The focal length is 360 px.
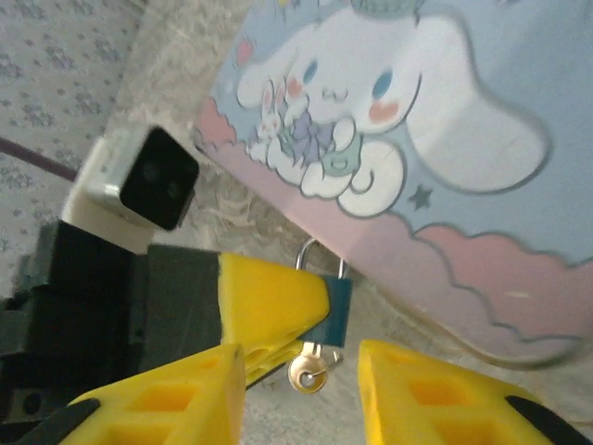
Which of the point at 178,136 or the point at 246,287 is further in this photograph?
the point at 178,136

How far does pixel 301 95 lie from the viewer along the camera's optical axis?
0.13 m

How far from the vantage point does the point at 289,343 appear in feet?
0.43

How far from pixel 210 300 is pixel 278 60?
99mm

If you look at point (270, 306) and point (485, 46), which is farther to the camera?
point (270, 306)

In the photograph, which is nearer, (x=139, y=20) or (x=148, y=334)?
(x=148, y=334)

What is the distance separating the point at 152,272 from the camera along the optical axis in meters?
0.13

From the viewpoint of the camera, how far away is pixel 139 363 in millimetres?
116

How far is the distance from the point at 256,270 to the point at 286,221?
4.34 inches

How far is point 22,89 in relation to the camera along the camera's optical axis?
0.62 m

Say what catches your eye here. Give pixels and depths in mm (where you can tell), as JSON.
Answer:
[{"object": "box", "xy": [463, 185]}, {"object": "key", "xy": [309, 375], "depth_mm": 139}]

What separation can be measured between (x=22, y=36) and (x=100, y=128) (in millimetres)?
182

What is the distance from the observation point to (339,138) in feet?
0.38

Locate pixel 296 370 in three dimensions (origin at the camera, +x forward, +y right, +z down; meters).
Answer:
(0.139, 0.000, 0.057)

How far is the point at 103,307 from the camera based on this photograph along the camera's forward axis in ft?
0.43

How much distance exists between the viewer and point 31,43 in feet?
2.05

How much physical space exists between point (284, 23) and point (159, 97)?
0.38 meters

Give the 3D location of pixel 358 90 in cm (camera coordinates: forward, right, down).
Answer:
(11.5, 1.9, -4.2)
